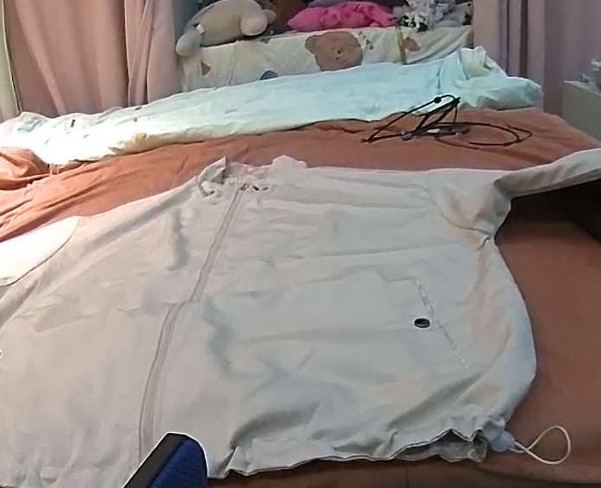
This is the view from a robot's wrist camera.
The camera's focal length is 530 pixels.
(1) What's the camera's distance to pixel (40, 477)? [cm] Reply in plain English.
Solution: Estimated at 36.3cm.
(2) Please report the distance between the lens and pixel (438, 145). [cm] Reply in plain English.
Solution: About 120.7cm.
(3) Measure how far pixel (486, 482) and pixel (56, 371) are from each other. [cm] Reply in plain English.
Solution: They're about 42.0cm apart.
(4) Pixel (438, 145) is how far from pixel (77, 182)? [cm] Reply in plain English.
Solution: Around 89.9cm, point to point.
(5) how far pixel (40, 477) from pixel (285, 434)
[cm] Reply in plain English.
Solution: Around 20.6cm.
(6) Pixel (285, 434) is how far from the camera? [cm] Reply in plain English.
Solution: Pixel (285, 434) sits about 37.1cm away.
